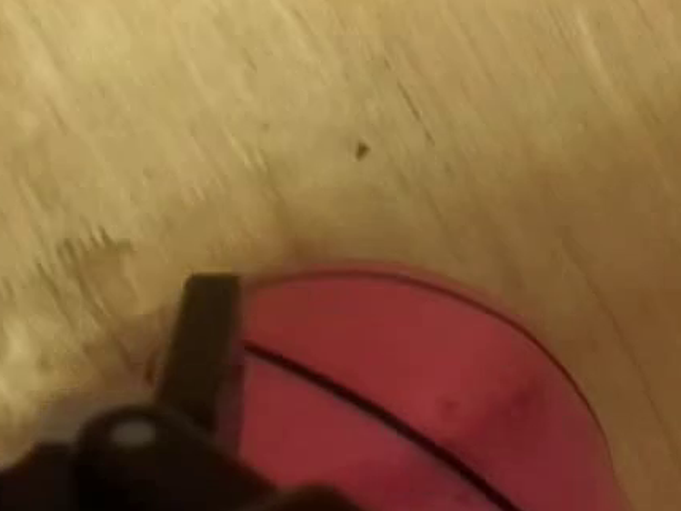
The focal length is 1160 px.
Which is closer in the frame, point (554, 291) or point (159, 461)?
point (159, 461)

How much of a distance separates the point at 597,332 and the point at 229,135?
118mm

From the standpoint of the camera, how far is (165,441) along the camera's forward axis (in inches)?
4.54

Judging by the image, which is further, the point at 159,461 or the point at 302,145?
the point at 302,145

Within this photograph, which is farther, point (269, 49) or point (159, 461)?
point (269, 49)

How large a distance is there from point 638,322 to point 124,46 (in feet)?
0.536

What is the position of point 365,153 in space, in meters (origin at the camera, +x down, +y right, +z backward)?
(-0.028, 0.007, -0.321)

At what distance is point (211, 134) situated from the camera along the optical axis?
315mm

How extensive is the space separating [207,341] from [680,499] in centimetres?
23.8

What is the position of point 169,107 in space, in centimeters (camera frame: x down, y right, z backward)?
(-4.0, -4.6, -31.3)

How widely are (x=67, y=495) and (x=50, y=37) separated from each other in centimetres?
21.6

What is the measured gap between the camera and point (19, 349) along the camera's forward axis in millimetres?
312

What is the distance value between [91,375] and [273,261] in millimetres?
57

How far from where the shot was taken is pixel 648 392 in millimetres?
336

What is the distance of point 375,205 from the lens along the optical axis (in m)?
0.322

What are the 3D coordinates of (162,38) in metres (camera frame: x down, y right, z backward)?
(-0.059, -0.048, -0.312)

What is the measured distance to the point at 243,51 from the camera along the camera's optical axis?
0.315 m

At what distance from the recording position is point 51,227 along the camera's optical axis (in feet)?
1.021

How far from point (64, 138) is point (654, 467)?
0.619 feet

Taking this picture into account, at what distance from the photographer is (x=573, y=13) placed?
32.6 centimetres

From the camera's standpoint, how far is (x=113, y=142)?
0.312 meters
